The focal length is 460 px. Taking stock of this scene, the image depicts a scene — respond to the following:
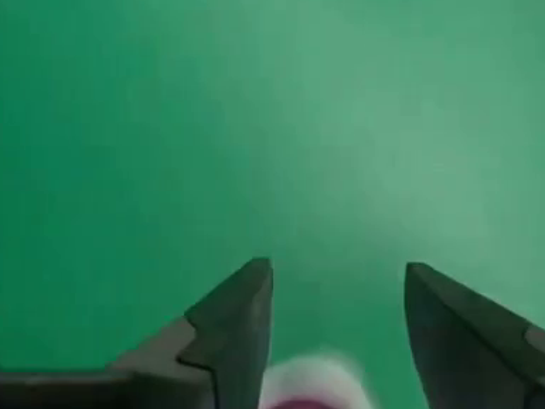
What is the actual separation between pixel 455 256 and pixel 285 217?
0.310ft

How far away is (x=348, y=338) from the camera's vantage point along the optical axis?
247 millimetres

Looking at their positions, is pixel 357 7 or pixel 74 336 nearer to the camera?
pixel 357 7

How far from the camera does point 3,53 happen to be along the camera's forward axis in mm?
315

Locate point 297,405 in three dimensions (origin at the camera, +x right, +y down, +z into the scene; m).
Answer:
(0.015, 0.112, 0.253)

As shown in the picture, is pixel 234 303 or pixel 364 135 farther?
pixel 364 135

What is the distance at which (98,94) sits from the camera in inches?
11.61

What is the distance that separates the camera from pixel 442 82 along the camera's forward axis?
240 millimetres

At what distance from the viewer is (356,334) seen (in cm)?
24.6

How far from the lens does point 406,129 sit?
0.800 feet

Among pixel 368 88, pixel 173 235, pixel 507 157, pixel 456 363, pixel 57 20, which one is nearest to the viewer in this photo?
pixel 456 363

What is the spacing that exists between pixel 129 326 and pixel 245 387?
223 mm

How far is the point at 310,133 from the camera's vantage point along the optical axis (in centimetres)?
25.8

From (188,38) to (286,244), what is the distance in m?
0.139

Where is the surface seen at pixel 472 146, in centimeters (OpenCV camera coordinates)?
(10.6, -3.1, 23.5)

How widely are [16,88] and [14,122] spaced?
0.023 m

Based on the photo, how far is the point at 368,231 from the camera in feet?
0.810

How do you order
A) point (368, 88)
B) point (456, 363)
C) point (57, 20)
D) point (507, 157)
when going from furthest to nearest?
point (57, 20), point (368, 88), point (507, 157), point (456, 363)

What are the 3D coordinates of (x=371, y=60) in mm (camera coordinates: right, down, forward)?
(56, -81, 251)

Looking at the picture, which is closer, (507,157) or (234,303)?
(234,303)

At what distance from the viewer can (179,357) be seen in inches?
2.42

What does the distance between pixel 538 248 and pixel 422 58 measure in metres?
0.118

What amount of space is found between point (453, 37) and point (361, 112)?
64mm
